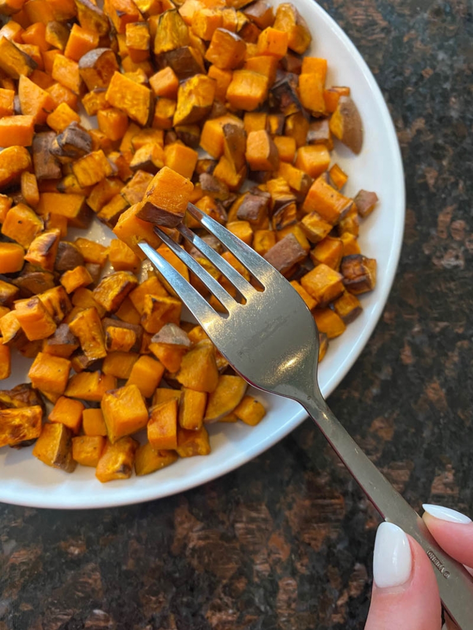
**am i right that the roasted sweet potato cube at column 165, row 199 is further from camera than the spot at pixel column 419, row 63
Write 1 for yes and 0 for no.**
0

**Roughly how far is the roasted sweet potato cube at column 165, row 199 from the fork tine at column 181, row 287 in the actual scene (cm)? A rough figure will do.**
~3 cm

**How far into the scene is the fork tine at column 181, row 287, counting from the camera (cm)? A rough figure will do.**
~21 cm

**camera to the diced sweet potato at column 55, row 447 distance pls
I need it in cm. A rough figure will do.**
~22 cm

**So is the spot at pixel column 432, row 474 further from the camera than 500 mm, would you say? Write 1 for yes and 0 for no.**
0

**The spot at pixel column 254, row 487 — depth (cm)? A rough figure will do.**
~24 cm

